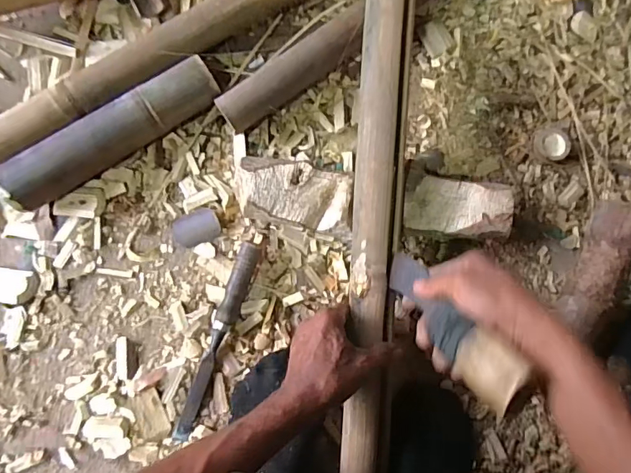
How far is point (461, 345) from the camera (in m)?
0.406
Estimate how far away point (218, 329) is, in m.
0.538
